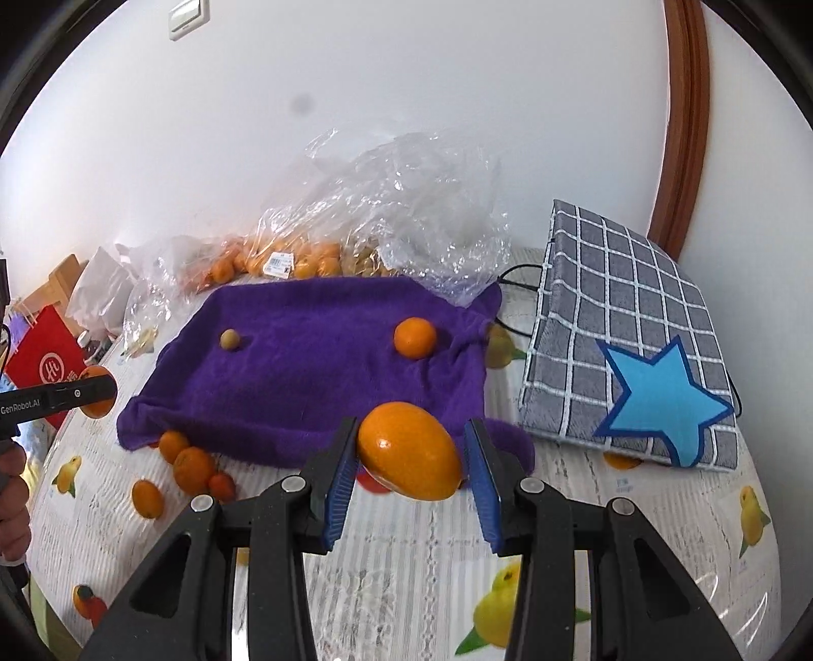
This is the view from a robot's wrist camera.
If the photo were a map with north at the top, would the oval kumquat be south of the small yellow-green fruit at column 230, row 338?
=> yes
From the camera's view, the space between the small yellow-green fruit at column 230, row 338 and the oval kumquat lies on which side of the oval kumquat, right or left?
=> left
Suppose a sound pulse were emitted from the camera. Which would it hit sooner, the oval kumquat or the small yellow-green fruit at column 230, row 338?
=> the oval kumquat
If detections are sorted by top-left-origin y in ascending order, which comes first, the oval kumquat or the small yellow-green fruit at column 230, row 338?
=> the small yellow-green fruit
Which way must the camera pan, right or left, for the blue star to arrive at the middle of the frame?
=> right
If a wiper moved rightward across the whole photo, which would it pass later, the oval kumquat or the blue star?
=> the blue star
